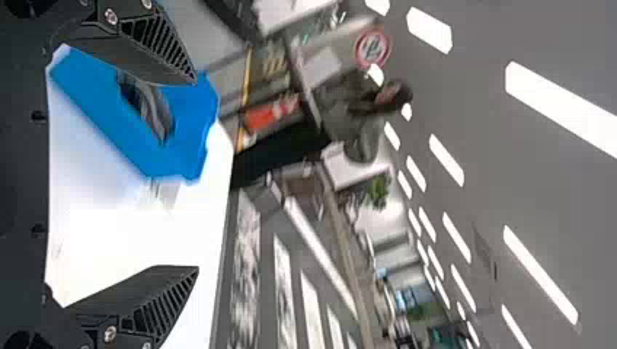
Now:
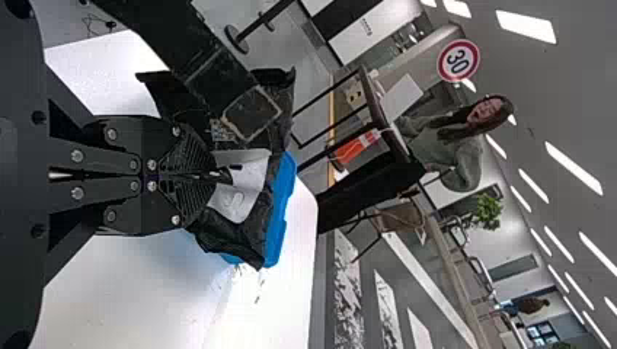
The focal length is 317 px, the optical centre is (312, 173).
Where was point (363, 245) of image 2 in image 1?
[266, 211]
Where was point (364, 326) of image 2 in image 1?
[260, 288]
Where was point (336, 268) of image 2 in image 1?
[239, 227]
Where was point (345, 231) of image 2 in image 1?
[251, 197]
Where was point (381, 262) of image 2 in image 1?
[282, 228]
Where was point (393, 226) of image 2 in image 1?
[296, 191]
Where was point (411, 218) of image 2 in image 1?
[314, 187]
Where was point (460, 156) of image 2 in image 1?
[363, 133]
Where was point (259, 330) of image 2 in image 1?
[174, 244]
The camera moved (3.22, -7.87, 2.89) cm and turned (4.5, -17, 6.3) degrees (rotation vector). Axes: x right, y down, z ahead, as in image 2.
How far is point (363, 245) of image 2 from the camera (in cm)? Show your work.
In image 1: (266, 211)
Lens distortion: small
With the camera's turn undone = (266, 211) rotated by (-4.5, 17, -6.3) degrees = (367, 237)
Parallax in y = 237 - 245 = -8 px, too small to triangulate
Depth by eye ≈ 333.0 cm
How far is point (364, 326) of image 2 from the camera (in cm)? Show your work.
In image 1: (260, 288)
Lens distortion: small
With the camera's turn undone = (260, 288) rotated by (-4.5, 17, -6.3) degrees = (369, 317)
Parallax in y = 317 - 326 = -9 px, too small to triangulate
Depth by eye ≈ 244.0 cm
